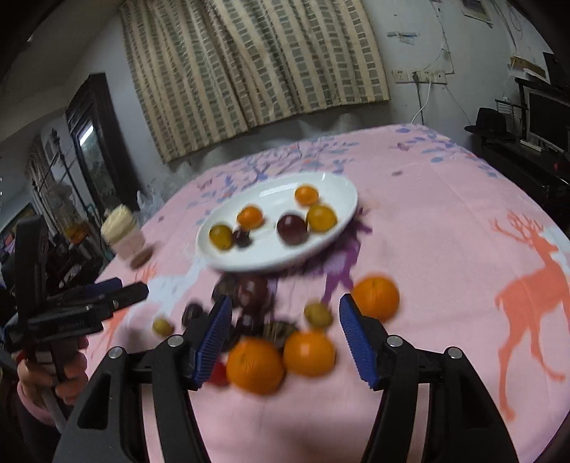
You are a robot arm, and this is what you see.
If this photo were printed as a transparency, would the pink deer-print cloth seen at (432, 204) appear on the right or left when viewed face-down?

Left

If you kept only the pixel columns with index below width / 2, would the part of the pink deer-print cloth seen at (432, 204) still be visible?

No

